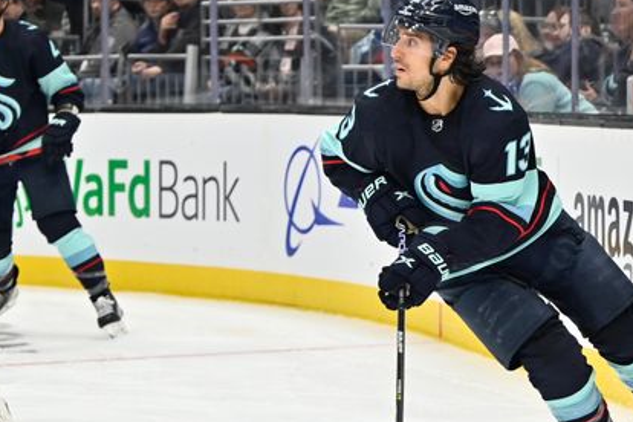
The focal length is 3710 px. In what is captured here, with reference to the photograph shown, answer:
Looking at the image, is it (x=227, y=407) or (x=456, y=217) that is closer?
(x=456, y=217)

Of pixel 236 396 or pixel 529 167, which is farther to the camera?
pixel 236 396

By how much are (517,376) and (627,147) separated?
1.35m

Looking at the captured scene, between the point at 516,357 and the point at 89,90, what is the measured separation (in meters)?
8.87

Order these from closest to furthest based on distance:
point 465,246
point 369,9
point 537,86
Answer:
point 465,246
point 537,86
point 369,9

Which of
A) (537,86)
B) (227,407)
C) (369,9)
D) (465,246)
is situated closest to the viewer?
(465,246)

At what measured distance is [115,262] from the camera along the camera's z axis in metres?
15.9

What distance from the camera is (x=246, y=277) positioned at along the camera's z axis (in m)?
15.1

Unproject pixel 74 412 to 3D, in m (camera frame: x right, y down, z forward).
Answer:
(-0.67, 0.55, 10.18)

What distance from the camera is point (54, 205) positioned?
1296 centimetres

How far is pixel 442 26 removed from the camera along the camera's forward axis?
7.47 meters

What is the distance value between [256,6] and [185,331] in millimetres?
2637

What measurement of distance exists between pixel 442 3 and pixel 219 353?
4.87m

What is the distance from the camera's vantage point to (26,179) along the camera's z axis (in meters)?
13.0

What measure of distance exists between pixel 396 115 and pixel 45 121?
5345 millimetres

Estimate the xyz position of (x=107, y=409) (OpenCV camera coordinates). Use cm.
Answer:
(-58, 55, 1026)

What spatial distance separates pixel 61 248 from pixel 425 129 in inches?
216

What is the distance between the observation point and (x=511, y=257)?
789 cm

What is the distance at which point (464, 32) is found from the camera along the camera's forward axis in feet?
24.7

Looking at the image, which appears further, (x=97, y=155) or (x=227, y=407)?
(x=97, y=155)

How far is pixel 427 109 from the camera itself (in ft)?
25.3

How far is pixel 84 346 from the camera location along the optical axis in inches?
501

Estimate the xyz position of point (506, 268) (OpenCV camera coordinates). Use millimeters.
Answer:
(406, 122, 7935)
